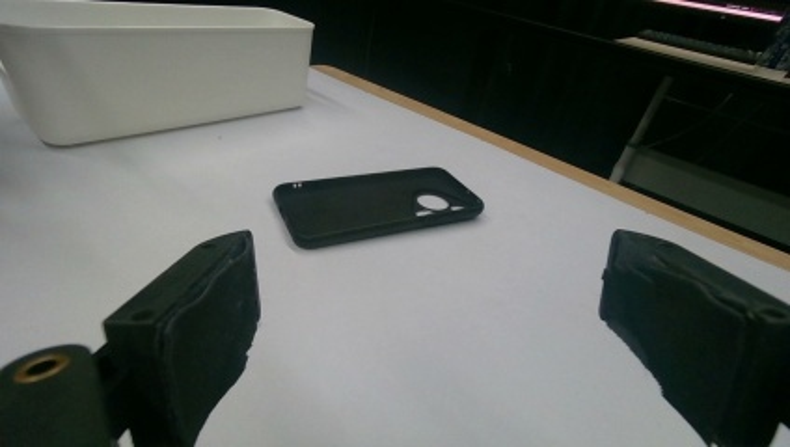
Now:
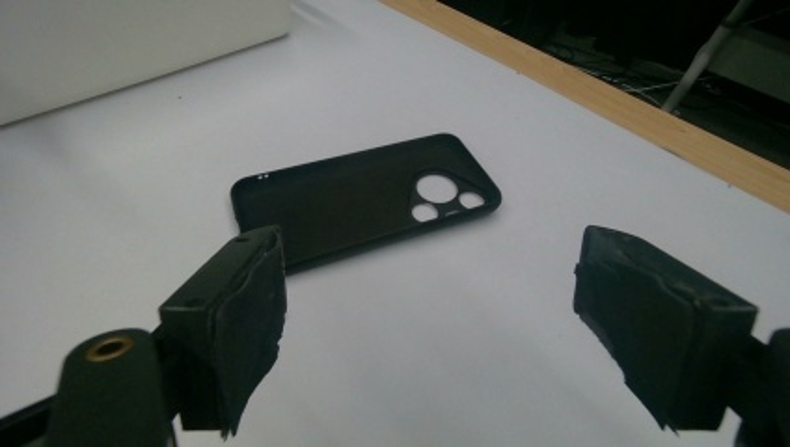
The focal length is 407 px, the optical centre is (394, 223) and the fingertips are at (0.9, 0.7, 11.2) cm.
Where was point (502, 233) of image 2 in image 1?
[485, 232]
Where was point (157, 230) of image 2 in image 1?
[212, 214]
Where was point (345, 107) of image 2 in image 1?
[354, 149]
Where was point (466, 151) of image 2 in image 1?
[453, 178]
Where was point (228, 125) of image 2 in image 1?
[261, 155]
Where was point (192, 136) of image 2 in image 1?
[233, 160]
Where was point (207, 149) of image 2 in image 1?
[247, 168]
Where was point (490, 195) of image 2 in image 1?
[474, 204]
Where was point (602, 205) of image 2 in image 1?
[559, 220]
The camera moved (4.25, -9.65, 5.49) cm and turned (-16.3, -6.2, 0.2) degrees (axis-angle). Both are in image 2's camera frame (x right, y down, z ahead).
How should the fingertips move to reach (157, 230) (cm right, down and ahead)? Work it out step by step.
Match in image 1: (212, 214)
Lens distortion: small
With the camera's turn undone = (212, 214) rotated by (16.3, 6.2, -0.2) degrees = (255, 98)
Shift in y = 98 − 230 = -132 px
Pixels from centre = 98 − 223 = -125 px
Depth = (focal length × move down − pixels from centre × move ahead) ÷ shift = (407 × (-9.65) − (-125) × 5.49) ÷ (-132) = (-3927.55 − (-686.25)) ÷ (-132) = -3241.3 ÷ (-132) = 24.6 cm
Right of the camera = (x − centre x) × depth ÷ focal length = (157 − 394) × 24.6 ÷ 407 = -14.3 cm
Down from the camera = (y − centre y) × depth ÷ focal length = (230 − 223) × 24.6 ÷ 407 = 0.4 cm
From the fingertips = (right, down, depth) − fingertips = (-14.3, 0.4, 24.6) − (0.9, 0.7, 11.2) = (-15.2, -0.3, 13.4) cm
Would closing now pinch that exact spot? no
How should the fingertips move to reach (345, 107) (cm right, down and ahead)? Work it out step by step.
Match in image 1: (354, 149)
Lens distortion: small
With the camera's turn undone = (354, 149) rotated by (16.3, 6.2, -0.2) degrees = (396, 20)
Shift in y = 20 − 107 = -87 px
Pixels from centre = 20 − 223 = -203 px
Depth = (focal length × move down − pixels from centre × move ahead) ÷ shift = (407 × (-9.65) − (-203) × 5.49) ÷ (-87) = (-3927.55 − (-1114.47)) ÷ (-87) = -2813.08 ÷ (-87) = 32.3 cm
Right of the camera = (x − centre x) × depth ÷ focal length = (345 − 394) × 32.3 ÷ 407 = -3.9 cm
Down from the camera = (y − centre y) × depth ÷ focal length = (107 − 223) × 32.3 ÷ 407 = -9.2 cm
From the fingertips = (right, down, depth) − fingertips = (-3.9, -9.2, 32.3) − (0.9, 0.7, 11.2) = (-4.8, -9.9, 21.1) cm
Would closing now pinch that exact spot? no
